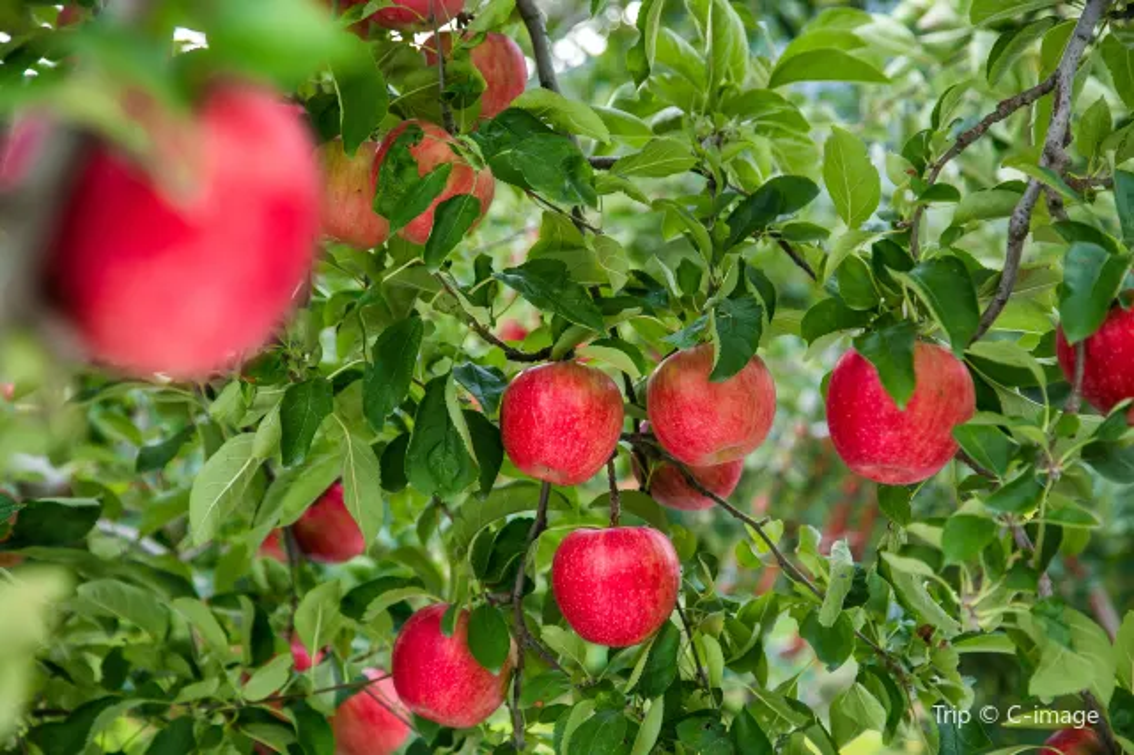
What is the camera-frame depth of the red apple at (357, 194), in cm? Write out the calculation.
Edge pixels: (363, 143), (365, 249)
Real size across the line of sight ≈ 8.9 cm
Apparent size = √((365 - 363)² + (249 - 143)²) = 106 px
Focal length ≈ 1190 px
Distance from the camera = focal length × real size / apparent size = 1190 × 8.9 / 106 = 99.9 cm
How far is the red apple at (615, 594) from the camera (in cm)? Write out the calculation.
Edge pixels: (551, 584), (680, 584)
Real size across the line of sight ≈ 10.8 cm
Apparent size = 680 - 551 = 129 px
Distance from the camera = focal length × real size / apparent size = 1190 × 10.8 / 129 = 99.6 cm
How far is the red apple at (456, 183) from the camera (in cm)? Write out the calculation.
Edge pixels: (422, 121), (422, 244)
Real size across the line of sight ≈ 9.8 cm
Apparent size = 244 - 121 = 123 px
Distance from the camera = focal length × real size / apparent size = 1190 × 9.8 / 123 = 94.8 cm
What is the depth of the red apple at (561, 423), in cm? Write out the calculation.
Edge pixels: (499, 423), (623, 423)
Real size across the line of sight ≈ 10.2 cm
Apparent size = 623 - 499 = 124 px
Distance from the camera = focal length × real size / apparent size = 1190 × 10.2 / 124 = 97.9 cm
